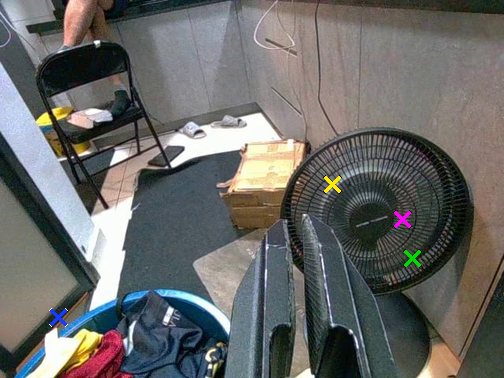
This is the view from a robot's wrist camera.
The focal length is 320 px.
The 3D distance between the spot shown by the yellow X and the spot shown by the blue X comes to 1.019 m.
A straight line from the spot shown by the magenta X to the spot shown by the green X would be 0.084 m long.
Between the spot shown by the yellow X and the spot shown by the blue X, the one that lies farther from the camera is the spot shown by the blue X.
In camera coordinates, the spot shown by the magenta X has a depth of 0.604 m.
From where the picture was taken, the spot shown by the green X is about 0.625 m away.
